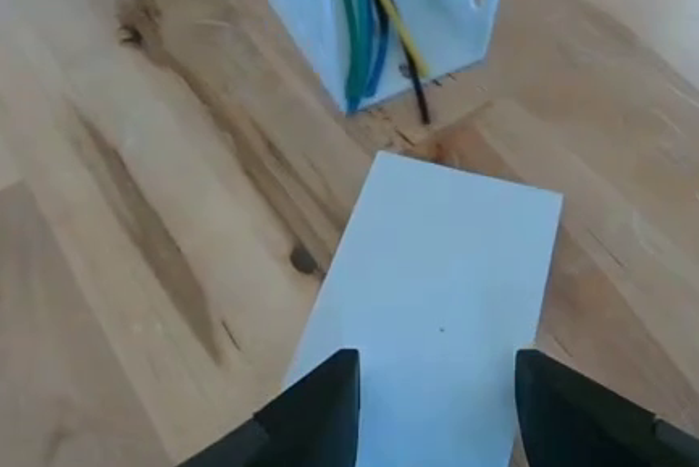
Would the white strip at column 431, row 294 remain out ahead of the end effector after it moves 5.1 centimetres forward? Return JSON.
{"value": false}

